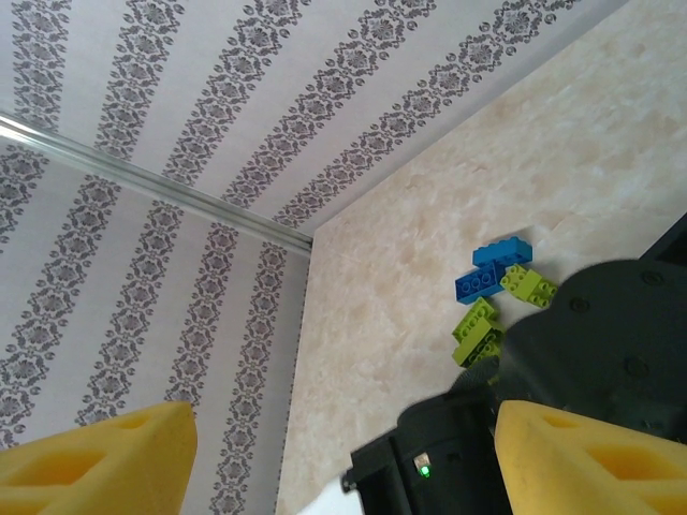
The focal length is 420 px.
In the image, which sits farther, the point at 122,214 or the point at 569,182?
the point at 122,214

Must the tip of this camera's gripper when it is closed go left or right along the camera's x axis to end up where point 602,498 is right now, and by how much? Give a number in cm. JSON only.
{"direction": "right", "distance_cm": 3.5}

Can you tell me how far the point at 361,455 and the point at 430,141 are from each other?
64.9cm

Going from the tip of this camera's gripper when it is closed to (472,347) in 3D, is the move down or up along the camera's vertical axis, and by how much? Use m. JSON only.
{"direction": "down", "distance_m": 0.064}

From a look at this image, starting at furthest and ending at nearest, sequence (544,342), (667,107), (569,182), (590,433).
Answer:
(569,182)
(667,107)
(544,342)
(590,433)

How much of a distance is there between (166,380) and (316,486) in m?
0.356

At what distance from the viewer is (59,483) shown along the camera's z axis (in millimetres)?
70

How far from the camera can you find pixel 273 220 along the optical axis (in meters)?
1.051

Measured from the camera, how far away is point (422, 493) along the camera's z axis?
0.182 metres

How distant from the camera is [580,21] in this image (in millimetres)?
539

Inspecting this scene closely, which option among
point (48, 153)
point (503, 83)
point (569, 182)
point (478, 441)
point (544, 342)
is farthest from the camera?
point (48, 153)

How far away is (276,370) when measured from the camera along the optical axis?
0.962 m

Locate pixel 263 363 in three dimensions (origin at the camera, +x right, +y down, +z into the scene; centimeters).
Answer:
(-18.1, 22.8, 95.2)

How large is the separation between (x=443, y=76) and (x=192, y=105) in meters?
0.431

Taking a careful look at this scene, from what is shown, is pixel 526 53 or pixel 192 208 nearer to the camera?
pixel 526 53

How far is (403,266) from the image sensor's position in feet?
2.334

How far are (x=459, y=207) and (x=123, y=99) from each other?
0.613m

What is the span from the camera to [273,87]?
2.267ft

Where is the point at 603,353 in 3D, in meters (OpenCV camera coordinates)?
(0.082, 0.029, 0.132)

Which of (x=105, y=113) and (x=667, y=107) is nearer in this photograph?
(x=667, y=107)

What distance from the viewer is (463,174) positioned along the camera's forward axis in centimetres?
65.6

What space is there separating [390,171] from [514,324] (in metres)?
0.720

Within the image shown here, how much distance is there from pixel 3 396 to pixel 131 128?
51.5cm

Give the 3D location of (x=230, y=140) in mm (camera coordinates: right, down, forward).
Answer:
(-219, -236, 812)

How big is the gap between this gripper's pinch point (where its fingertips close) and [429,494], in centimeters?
11.4

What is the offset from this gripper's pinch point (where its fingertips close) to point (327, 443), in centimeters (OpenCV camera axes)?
(-2.8, 27.6, 62.9)

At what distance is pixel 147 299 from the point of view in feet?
2.814
